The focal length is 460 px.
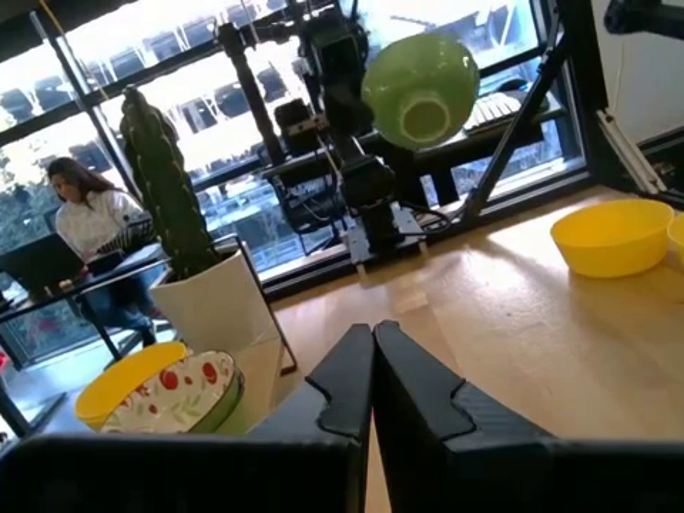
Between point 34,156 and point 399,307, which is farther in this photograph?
point 34,156

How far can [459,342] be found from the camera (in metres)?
0.487

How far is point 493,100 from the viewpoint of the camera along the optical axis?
1.316 m

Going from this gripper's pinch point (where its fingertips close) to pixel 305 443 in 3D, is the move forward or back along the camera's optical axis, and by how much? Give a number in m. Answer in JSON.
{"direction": "back", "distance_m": 0.075}

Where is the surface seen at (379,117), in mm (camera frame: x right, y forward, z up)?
(45, 553, 166)

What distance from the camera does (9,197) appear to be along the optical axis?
3248mm

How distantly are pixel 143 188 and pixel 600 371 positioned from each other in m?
0.538

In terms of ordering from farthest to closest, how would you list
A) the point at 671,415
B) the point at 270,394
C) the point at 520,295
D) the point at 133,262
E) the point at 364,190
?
the point at 133,262 → the point at 364,190 → the point at 520,295 → the point at 270,394 → the point at 671,415

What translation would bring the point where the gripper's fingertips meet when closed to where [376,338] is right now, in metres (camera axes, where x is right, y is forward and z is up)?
(0.000, -0.017, 0.004)

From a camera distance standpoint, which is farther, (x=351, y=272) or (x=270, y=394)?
(x=351, y=272)

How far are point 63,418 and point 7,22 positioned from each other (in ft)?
8.273

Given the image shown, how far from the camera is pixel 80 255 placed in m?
2.251

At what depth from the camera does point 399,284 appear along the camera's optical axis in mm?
672

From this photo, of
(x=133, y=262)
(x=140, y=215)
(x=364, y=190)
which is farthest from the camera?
(x=140, y=215)

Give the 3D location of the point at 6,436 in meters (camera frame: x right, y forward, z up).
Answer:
(-1.896, 2.514, -1.018)

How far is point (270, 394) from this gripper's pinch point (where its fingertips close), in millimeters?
352

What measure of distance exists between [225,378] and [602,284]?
1.298 ft

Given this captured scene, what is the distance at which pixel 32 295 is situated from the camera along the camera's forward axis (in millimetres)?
2087

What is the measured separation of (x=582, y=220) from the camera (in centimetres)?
56.2

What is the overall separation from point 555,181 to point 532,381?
47.6cm

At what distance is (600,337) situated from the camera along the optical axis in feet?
1.372

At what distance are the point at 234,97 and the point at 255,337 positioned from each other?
2.923m

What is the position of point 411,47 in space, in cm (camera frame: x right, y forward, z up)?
(7.8, 52.5, 23.6)

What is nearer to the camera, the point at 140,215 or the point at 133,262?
the point at 133,262

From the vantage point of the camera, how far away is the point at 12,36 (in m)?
2.956

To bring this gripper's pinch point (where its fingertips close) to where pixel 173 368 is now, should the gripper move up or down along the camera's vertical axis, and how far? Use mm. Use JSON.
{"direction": "down", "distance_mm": 77}

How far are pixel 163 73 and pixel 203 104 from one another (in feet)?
1.067
